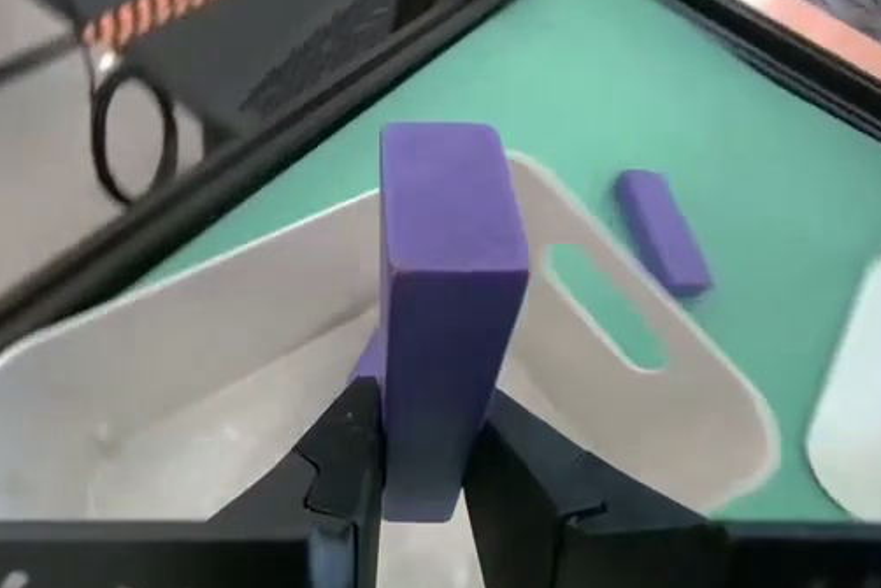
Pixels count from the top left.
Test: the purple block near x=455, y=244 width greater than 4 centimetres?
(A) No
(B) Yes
A
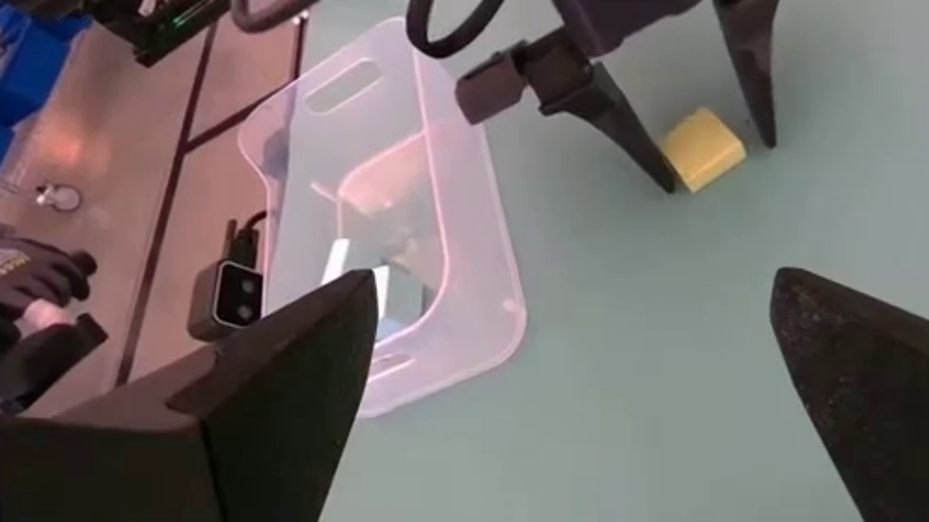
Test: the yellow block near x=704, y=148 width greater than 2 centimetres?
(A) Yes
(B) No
A
